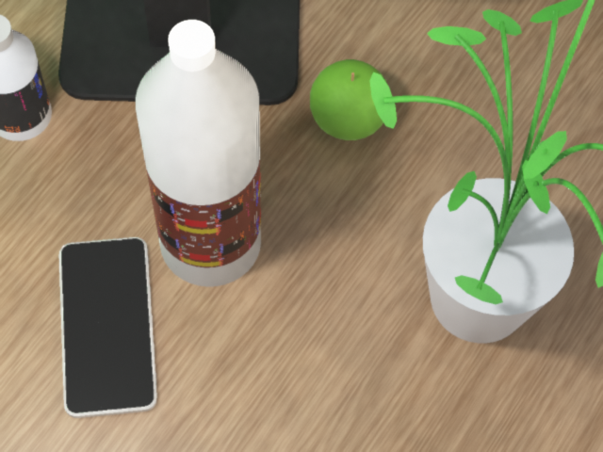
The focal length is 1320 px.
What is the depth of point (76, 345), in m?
1.095
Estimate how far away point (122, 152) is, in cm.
118.5
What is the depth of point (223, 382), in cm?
109.2
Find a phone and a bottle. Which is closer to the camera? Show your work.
Phone: at (106, 328), depth ≈ 110.2 cm
Bottle: at (203, 157), depth ≈ 92.4 cm
Comparison: 92.4 < 110.2
Closer to the camera: bottle
